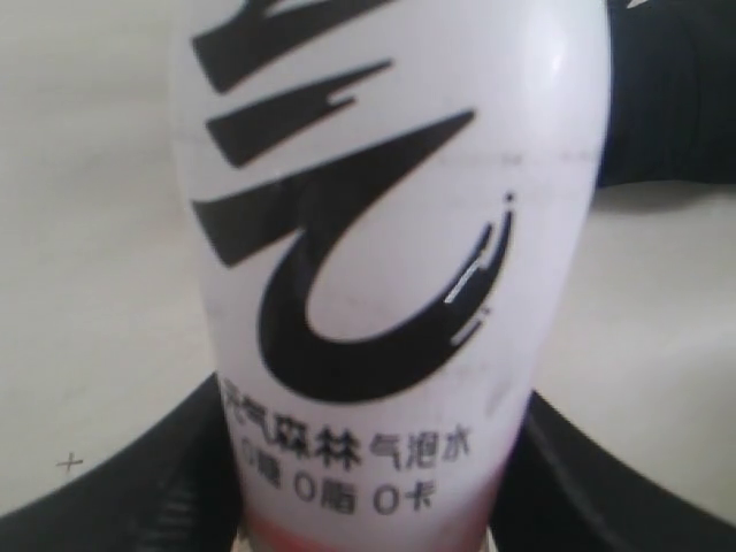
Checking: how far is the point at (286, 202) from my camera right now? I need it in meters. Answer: 0.061 m
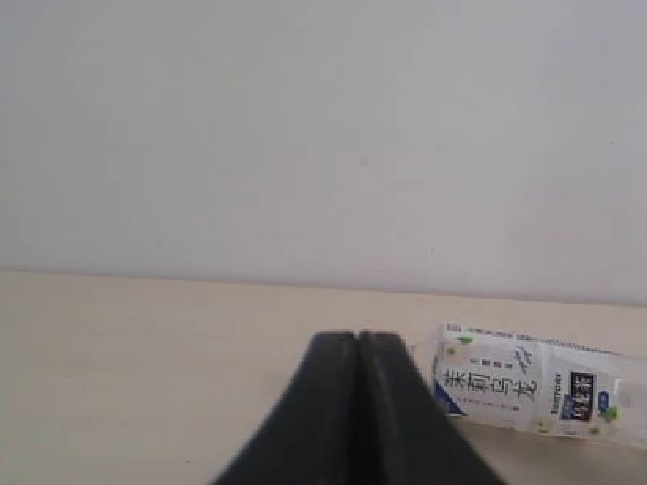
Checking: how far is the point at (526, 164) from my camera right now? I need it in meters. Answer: 0.705 m
